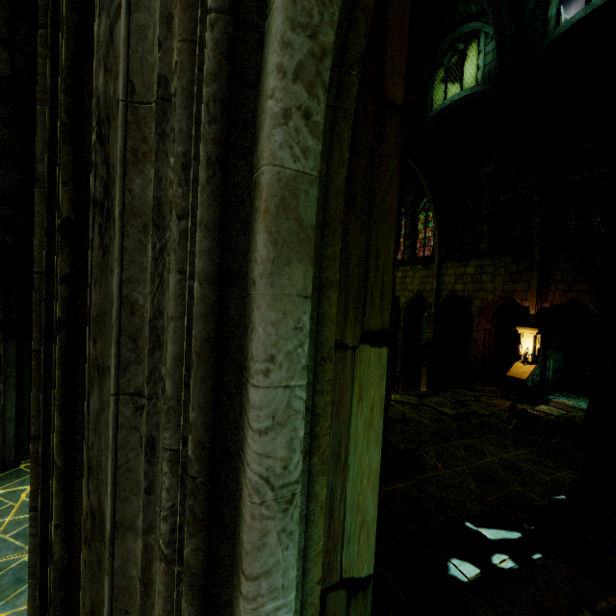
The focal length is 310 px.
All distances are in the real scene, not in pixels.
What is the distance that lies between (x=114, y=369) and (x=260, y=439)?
0.79m

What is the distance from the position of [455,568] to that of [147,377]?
20.4 feet

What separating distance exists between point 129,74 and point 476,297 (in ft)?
62.7

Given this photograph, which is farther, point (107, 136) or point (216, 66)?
point (107, 136)

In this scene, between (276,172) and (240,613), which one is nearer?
(276,172)

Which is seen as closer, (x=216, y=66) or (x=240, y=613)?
(x=216, y=66)

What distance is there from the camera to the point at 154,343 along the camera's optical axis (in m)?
1.21

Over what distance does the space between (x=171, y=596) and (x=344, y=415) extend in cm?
112

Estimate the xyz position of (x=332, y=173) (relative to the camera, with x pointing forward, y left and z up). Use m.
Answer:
(0.91, -0.07, 0.39)

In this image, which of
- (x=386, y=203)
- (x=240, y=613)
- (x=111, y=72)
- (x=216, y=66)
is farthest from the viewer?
(x=386, y=203)

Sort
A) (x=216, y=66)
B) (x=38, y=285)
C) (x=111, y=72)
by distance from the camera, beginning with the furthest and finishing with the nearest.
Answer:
(x=38, y=285) > (x=111, y=72) > (x=216, y=66)

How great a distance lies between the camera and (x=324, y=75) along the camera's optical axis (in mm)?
744

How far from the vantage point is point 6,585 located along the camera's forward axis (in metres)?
4.06

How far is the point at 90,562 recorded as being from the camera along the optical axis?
1263mm

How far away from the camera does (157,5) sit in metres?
1.18

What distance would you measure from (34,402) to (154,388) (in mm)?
1643

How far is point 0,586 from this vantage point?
4043mm

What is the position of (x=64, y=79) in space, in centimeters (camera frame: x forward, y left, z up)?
(200, 158, 148)

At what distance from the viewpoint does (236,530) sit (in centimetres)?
87

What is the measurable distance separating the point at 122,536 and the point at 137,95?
5.83ft

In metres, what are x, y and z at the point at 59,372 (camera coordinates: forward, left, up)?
(2.07, 1.68, -0.44)

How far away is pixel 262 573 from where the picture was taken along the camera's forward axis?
2.58ft

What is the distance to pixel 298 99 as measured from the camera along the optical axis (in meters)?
0.73
